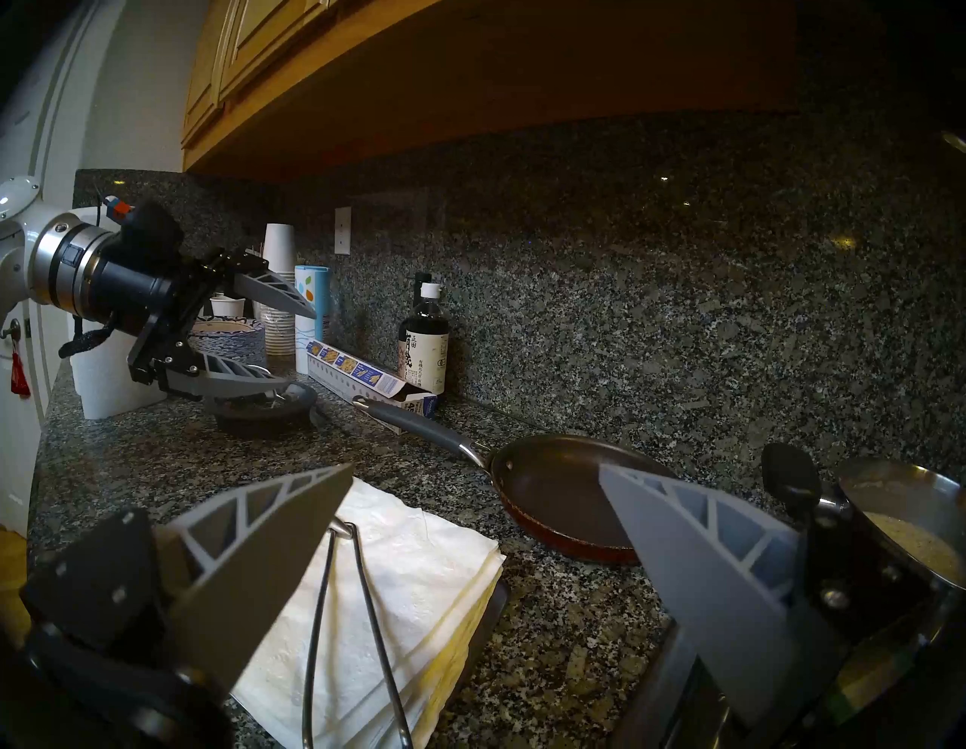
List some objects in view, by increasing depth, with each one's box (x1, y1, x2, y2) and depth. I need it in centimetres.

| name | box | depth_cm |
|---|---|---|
| white paper towel | [232, 479, 504, 749] | 22.1 |
| dark baking tray | [447, 579, 510, 706] | 26.3 |
| frying pan | [353, 397, 676, 564] | 40.8 |
| black round dish | [204, 381, 317, 438] | 46.5 |
| dark glass bottle | [404, 283, 449, 395] | 56.9 |
| cardboard box | [306, 340, 438, 434] | 57.2 |
| patterned paper bowl stack | [189, 316, 266, 367] | 62.6 |
| white paper cup stack | [256, 223, 295, 356] | 77.3 |

